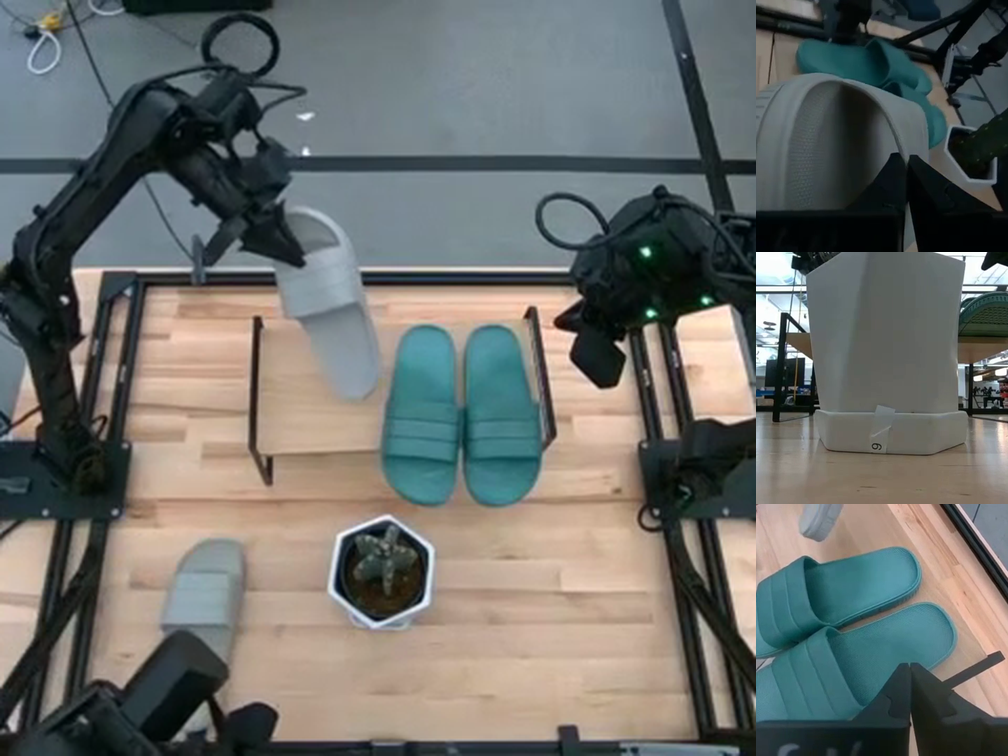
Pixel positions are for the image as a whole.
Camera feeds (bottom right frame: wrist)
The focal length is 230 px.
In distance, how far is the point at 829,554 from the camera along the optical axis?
524mm

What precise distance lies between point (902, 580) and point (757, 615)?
180 mm

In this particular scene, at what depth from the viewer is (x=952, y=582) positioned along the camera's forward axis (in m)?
0.473

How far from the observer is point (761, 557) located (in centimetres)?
53.9

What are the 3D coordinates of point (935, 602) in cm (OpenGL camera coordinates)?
(7.2, 3.6, -30.2)

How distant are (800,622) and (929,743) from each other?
0.216 m

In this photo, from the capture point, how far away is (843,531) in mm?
539

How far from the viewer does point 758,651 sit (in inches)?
11.15

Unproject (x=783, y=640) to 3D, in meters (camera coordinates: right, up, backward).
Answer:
(-0.114, -0.013, -0.264)

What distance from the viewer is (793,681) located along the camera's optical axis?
236 mm

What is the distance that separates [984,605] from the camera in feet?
1.483

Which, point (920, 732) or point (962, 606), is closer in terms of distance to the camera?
point (920, 732)

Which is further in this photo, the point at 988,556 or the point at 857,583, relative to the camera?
the point at 988,556

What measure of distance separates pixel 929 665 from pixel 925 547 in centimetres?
34.0

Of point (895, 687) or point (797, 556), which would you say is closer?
point (895, 687)

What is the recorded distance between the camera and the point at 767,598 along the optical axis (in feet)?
0.878

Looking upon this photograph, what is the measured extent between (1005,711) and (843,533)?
0.510m
